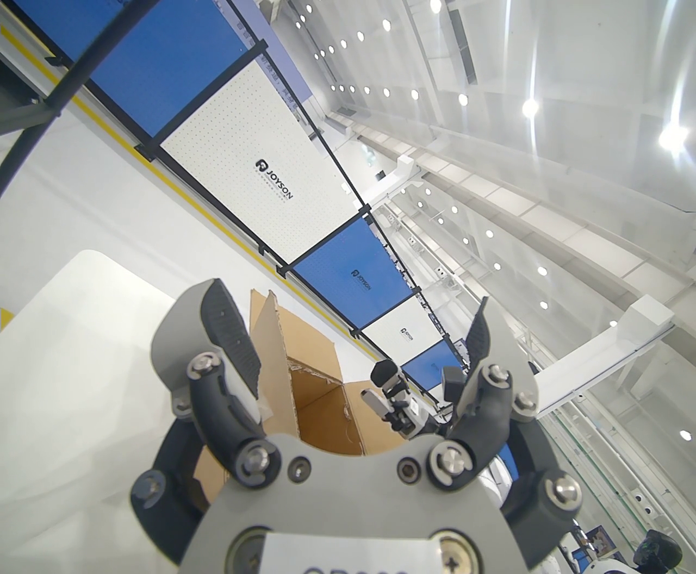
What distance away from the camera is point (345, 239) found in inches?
110.44

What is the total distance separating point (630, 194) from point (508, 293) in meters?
4.223

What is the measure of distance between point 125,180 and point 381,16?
9.711 meters

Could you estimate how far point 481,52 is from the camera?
242.52 inches

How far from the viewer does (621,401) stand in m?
7.392

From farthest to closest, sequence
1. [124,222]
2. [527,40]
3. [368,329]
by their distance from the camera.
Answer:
[527,40], [368,329], [124,222]

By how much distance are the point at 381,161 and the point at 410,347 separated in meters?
7.755

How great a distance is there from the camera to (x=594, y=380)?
5998 millimetres

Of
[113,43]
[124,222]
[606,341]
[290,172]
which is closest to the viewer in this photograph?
[113,43]

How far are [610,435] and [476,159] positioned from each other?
9598 millimetres

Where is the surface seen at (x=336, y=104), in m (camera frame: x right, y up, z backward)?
(-0.785, 7.528, -10.416)

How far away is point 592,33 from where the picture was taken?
415.9 centimetres

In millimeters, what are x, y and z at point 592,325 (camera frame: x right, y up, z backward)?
(6977, -1134, -7280)

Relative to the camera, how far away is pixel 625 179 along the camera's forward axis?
554.9 cm

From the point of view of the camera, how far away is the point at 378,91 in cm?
976.7

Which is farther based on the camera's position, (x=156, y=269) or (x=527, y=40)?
(x=527, y=40)

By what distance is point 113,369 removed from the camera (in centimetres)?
36.9

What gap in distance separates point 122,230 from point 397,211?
9.459m

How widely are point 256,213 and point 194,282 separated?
1056 millimetres

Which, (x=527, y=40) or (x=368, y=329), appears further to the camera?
(x=527, y=40)

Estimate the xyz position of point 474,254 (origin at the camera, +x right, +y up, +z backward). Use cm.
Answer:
(437.8, 122.1, -946.5)

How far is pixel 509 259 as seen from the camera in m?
8.751

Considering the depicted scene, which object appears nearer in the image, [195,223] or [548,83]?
[195,223]
